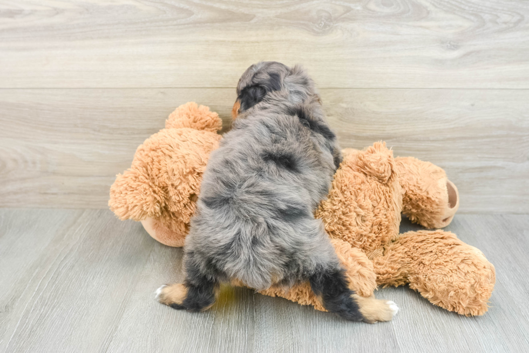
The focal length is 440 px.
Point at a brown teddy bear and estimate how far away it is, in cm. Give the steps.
Location: (340, 213)
Edges: (133, 161), (492, 264)
Apparent span = √((492 − 133)² + (264 − 161)²) = 373 px
Actual span ≈ 44.4 cm
Depth = focal length × actual span ÷ apparent span = 440 × 44.4 ÷ 373 = 52.4 cm
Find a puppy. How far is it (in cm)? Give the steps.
Location: (269, 202)
Edges: (262, 288), (277, 64)
Apparent span = √((277 − 262)² + (288 − 64)²) = 225 px
Actual span ≈ 23.6 cm
Depth = focal length × actual span ÷ apparent span = 440 × 23.6 ÷ 225 = 46.2 cm
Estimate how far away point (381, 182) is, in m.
0.518
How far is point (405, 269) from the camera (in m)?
0.523
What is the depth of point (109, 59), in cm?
59.7
